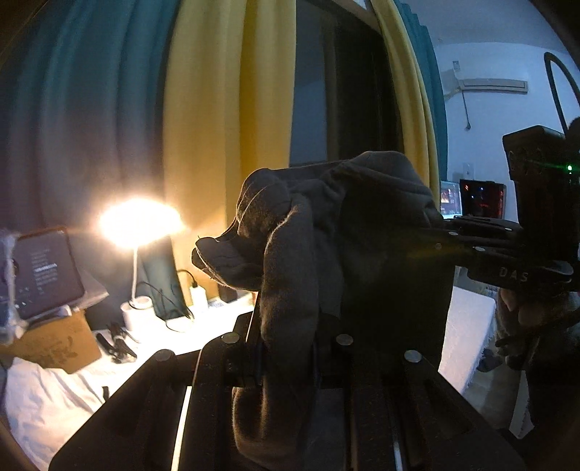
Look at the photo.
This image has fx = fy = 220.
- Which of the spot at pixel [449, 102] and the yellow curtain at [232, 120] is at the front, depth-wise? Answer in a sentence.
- The yellow curtain at [232, 120] is closest.
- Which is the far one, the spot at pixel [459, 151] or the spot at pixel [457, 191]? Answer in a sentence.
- The spot at pixel [459, 151] lies farther out.
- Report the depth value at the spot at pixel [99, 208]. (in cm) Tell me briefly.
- Around 33 centimetres.
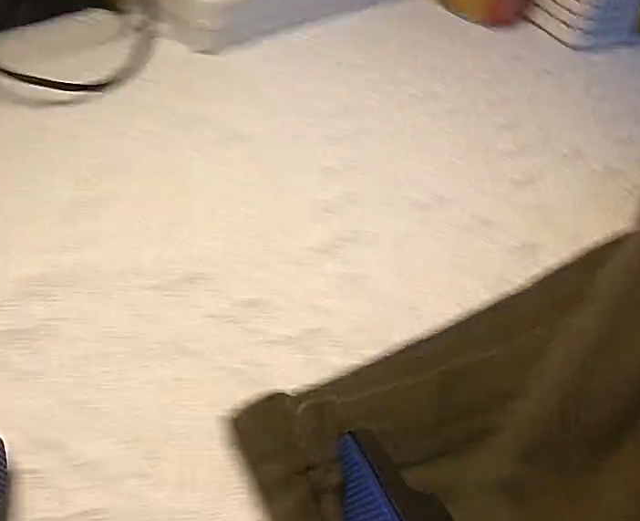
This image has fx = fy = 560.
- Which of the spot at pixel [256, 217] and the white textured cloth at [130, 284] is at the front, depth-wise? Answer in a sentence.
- The white textured cloth at [130, 284] is closest.
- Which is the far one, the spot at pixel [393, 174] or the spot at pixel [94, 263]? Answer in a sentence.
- The spot at pixel [393, 174] lies farther out.
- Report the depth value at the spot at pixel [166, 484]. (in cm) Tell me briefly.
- Around 11 centimetres.
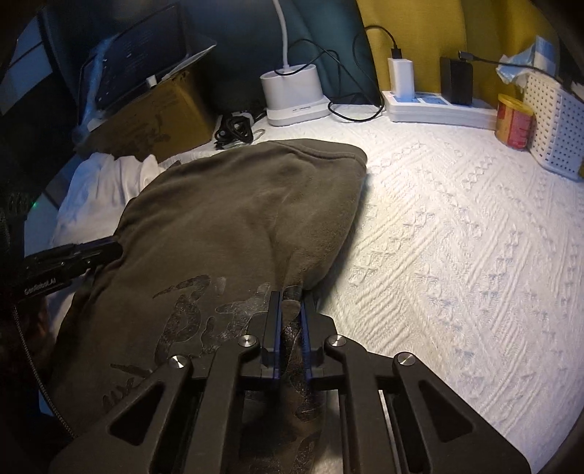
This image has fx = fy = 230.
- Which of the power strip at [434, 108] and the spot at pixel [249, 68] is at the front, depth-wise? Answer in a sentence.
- The power strip at [434, 108] is closest.
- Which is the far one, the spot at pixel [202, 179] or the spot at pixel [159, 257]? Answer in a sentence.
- The spot at pixel [202, 179] lies farther out.
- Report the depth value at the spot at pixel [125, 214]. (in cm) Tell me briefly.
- Around 19 centimetres.
